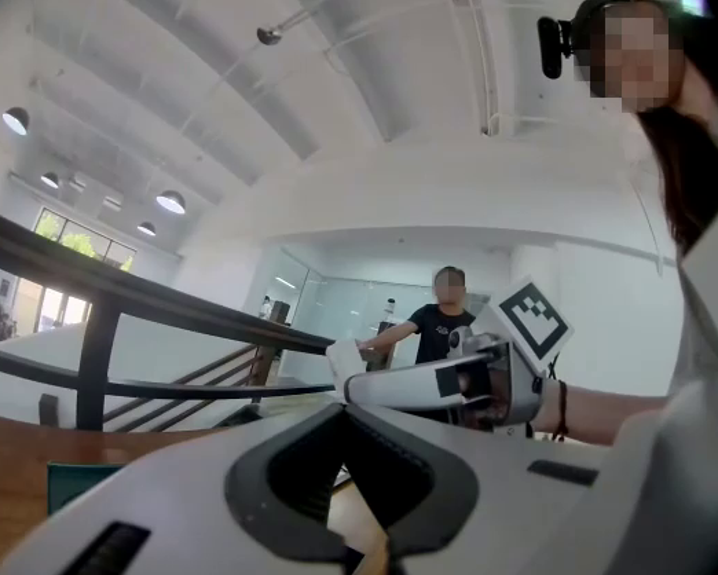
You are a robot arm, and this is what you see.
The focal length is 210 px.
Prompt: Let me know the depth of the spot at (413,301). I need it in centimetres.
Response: About 359 cm

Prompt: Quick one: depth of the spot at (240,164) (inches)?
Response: About 126 in

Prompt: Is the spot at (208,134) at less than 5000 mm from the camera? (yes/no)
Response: Yes

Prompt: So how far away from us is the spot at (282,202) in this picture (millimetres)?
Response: About 2915 mm

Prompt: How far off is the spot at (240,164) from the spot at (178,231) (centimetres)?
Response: About 250 cm

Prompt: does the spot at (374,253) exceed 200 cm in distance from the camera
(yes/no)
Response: Yes

